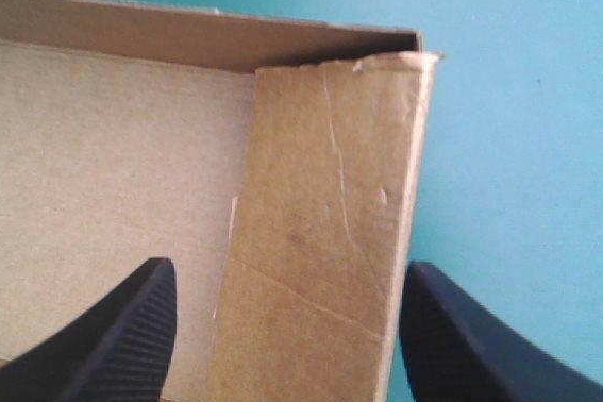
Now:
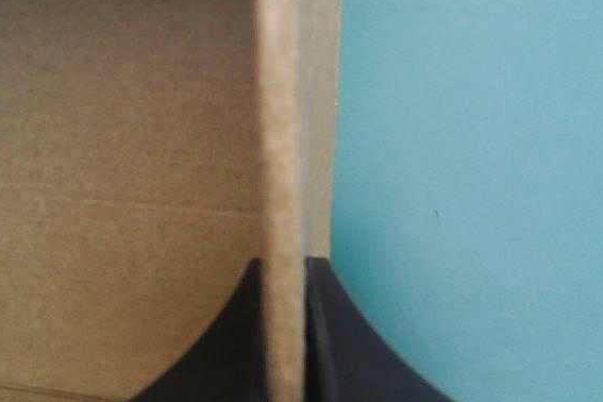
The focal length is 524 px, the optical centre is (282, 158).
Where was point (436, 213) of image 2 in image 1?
[520, 77]
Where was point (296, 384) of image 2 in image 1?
moved
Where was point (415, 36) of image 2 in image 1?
out of view
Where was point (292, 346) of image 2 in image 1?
moved
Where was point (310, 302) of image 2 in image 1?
on the gripper
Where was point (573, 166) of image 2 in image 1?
out of view
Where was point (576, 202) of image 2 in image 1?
out of view
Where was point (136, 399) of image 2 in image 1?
on the gripper
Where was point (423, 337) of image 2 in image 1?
[493, 246]
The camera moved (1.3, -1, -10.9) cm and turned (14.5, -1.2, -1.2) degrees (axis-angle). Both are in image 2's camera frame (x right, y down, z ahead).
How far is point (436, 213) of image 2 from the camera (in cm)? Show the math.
In image 1: (520, 77)
Lens distortion: small
With the camera's turn undone = (520, 77) rotated by (-14.5, 1.2, 1.2) degrees = (532, 215)
Shift in x = 532 - 436 = 96 px
Pixels from centre = 532 - 282 = 250 px
Depth = (focal length · move right - pixels from centre · move ahead) / shift = (524 · 1.3 - 250 · (-10.9)) / 96 = (681.2 - (-2725)) / 96 = 3406.2 / 96 = 35.5 cm
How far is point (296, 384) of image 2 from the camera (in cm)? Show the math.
In image 1: it moved, so can't triangulate
Estimated depth ≈ 8.4 cm
